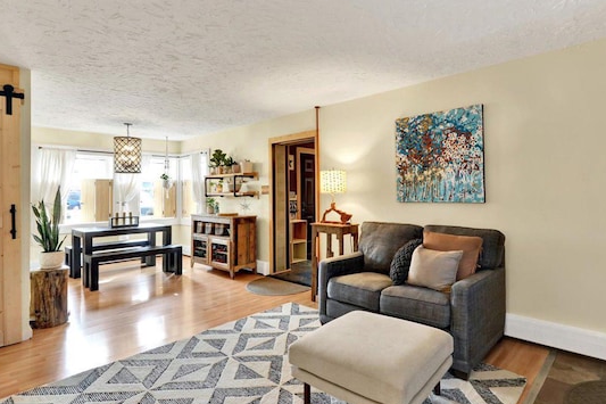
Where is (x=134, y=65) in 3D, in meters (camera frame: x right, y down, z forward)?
(-1.46, -1.20, 3.14)

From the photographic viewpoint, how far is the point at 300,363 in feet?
6.62

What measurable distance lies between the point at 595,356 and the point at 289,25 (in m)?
3.25

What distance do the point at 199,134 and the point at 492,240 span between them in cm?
551

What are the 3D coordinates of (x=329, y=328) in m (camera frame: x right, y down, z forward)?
(0.17, 0.77, 2.17)

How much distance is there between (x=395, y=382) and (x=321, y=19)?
2.14 meters

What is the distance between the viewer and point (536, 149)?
2770mm

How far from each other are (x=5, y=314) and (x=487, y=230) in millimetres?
4191

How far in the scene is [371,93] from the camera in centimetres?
390

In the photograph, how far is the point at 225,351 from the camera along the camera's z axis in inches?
113

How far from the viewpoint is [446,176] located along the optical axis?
3275 mm

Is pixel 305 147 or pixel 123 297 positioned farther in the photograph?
pixel 305 147

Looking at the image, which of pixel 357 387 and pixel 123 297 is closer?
pixel 357 387

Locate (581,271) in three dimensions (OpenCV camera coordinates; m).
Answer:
(2.16, 0.54, 2.60)

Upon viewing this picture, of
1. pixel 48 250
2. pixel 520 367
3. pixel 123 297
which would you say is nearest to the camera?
pixel 520 367

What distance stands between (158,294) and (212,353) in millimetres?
2076

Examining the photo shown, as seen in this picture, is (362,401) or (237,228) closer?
(362,401)

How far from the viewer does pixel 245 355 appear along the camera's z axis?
2.78m

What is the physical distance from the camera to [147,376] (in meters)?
2.53

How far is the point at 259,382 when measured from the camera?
2392 mm

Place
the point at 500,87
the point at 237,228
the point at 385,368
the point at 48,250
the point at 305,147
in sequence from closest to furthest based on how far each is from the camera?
the point at 385,368, the point at 500,87, the point at 48,250, the point at 237,228, the point at 305,147

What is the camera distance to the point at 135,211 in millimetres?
6970

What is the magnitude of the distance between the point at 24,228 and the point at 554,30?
181 inches
